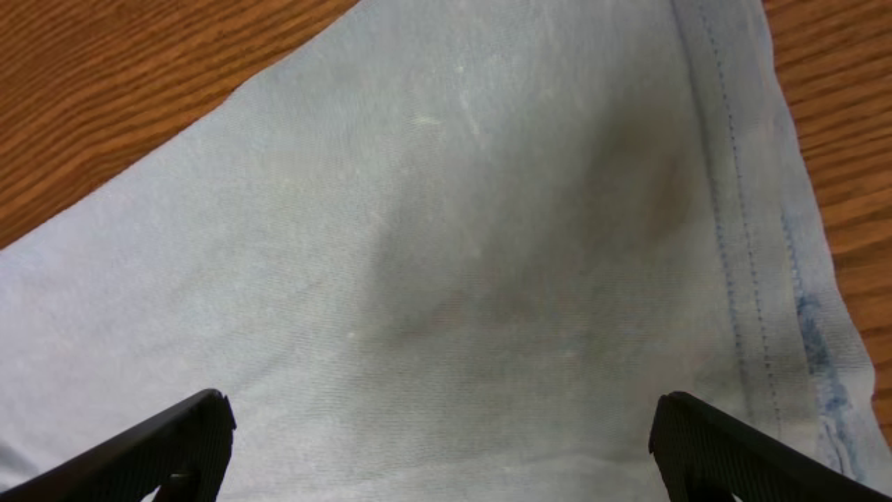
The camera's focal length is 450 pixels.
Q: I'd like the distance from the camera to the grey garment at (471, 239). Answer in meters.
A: 0.146 m
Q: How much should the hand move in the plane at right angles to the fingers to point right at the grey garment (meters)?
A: right by 0.009 m, up by 0.014 m
